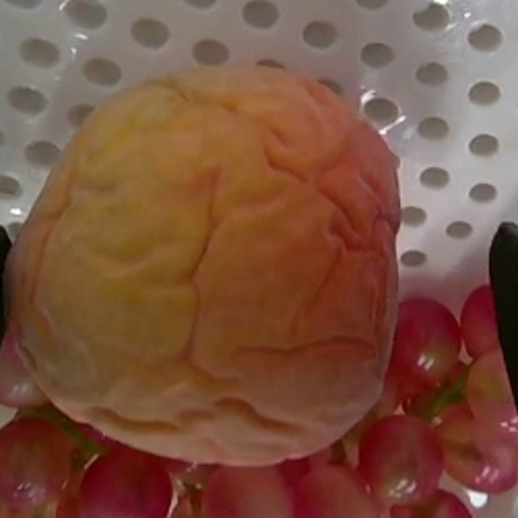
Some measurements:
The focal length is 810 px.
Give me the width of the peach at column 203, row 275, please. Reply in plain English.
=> About 2.3 inches, judging by the image.
